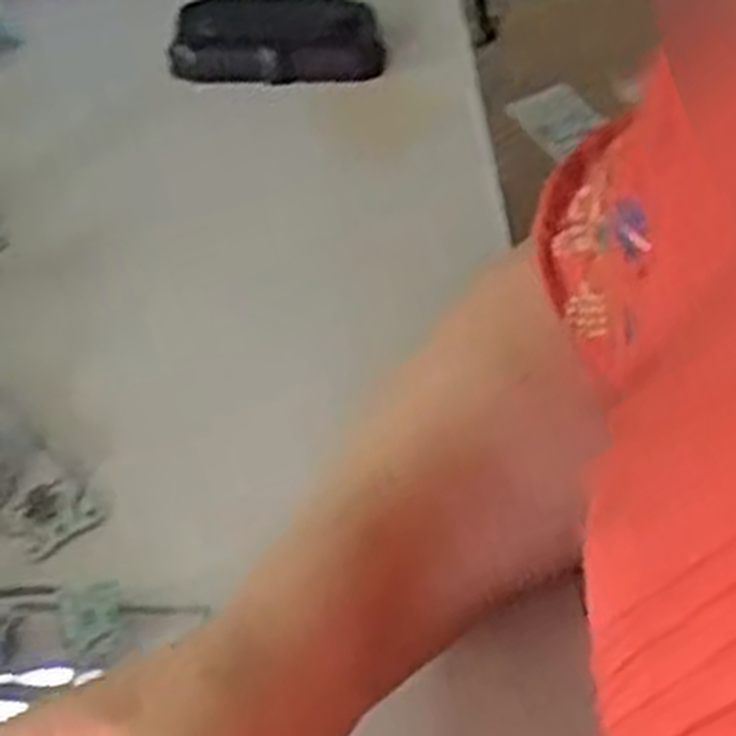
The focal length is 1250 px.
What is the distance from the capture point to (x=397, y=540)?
37.1 centimetres

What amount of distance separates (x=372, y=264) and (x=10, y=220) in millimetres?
166

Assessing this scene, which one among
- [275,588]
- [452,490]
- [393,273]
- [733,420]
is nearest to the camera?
[733,420]

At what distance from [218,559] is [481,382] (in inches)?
4.50

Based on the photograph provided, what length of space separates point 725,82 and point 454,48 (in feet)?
0.450

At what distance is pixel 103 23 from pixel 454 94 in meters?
0.190

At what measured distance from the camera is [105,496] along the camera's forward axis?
47.3 centimetres

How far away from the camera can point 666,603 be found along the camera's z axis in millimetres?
303

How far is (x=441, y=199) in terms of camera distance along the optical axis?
59.3 cm

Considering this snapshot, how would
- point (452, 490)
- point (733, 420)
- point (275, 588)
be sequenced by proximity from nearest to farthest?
point (733, 420) → point (275, 588) → point (452, 490)

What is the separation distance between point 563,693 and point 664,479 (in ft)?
0.489

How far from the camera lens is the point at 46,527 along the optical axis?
463 mm

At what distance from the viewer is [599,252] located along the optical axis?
1.385ft

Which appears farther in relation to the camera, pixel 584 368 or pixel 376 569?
pixel 584 368

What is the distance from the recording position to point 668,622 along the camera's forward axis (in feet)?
0.990

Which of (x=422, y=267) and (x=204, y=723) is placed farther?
(x=422, y=267)

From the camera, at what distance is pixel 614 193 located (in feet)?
1.344

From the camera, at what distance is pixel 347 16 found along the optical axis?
66.7 centimetres

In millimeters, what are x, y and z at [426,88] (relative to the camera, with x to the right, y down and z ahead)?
(29, -139, 639)

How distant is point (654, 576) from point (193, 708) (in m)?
0.118

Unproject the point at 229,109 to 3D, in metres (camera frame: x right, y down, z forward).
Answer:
(-0.070, -0.130, 0.645)

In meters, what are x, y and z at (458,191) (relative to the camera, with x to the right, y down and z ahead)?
(0.042, -0.082, 0.595)

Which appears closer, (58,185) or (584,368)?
(584,368)
